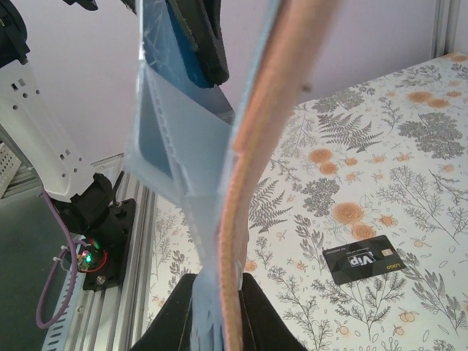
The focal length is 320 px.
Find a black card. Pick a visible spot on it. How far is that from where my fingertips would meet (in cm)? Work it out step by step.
Where the fingertips would meet: pixel (221, 290), depth ≈ 9.5 cm
Black card: pixel (365, 259), depth ≈ 40.0 cm
Ahead = object depth - fingertip depth = 40.0 - 9.5 = 30.5 cm
Right of the fingertips ≈ 19.1 cm
Down from the fingertips ≈ 7.0 cm
Total distance = √(ahead² + right² + down²) = √(30.5² + 19.1² + 7.0²) = 36.7 cm
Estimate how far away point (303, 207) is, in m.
0.498
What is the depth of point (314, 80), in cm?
73.9
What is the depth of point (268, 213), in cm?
51.1
